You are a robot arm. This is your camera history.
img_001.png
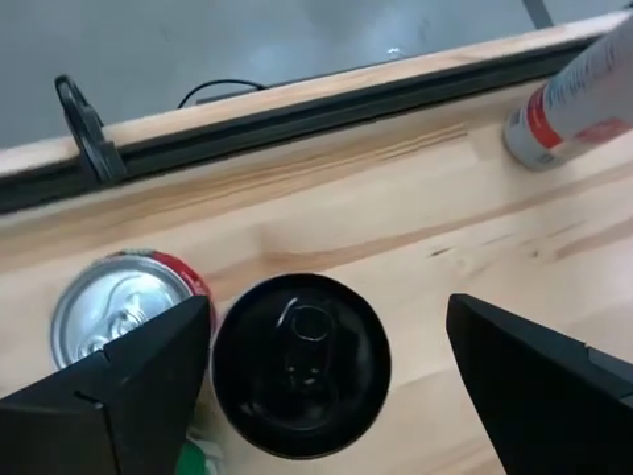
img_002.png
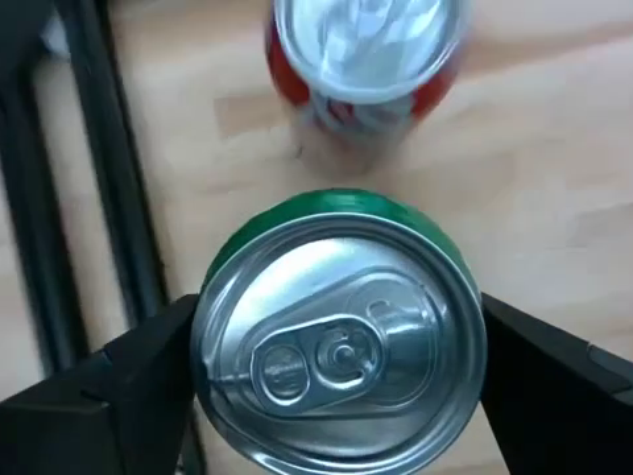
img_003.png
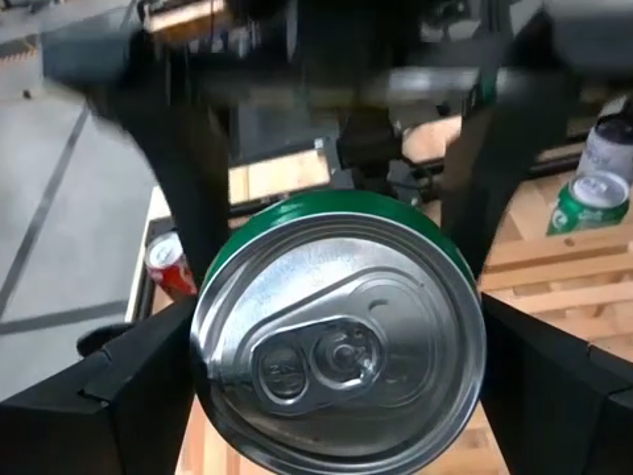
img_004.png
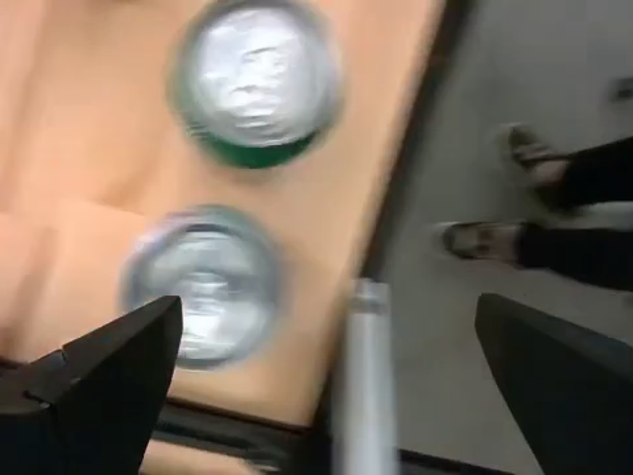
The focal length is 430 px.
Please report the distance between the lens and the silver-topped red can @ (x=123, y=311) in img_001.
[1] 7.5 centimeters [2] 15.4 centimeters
[2]
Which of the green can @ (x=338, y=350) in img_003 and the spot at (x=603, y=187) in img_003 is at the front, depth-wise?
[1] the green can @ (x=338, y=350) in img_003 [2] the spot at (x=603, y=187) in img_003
[1]
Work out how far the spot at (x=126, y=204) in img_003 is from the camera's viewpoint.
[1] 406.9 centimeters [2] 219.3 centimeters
[2]
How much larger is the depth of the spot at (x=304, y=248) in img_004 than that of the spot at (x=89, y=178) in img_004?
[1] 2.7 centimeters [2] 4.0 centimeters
[2]
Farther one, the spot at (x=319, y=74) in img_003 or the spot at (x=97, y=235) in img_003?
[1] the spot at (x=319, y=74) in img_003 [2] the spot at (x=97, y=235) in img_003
[2]
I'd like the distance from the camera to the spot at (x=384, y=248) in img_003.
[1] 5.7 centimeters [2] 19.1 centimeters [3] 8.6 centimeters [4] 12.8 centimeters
[3]
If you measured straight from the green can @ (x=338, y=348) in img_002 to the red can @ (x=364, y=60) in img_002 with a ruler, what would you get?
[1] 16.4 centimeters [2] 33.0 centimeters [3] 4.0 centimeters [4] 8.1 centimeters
[4]
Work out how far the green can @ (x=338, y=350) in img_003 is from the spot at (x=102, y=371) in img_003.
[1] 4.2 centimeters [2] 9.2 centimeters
[1]
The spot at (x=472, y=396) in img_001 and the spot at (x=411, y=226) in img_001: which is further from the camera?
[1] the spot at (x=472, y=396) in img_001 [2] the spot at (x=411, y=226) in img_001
[2]
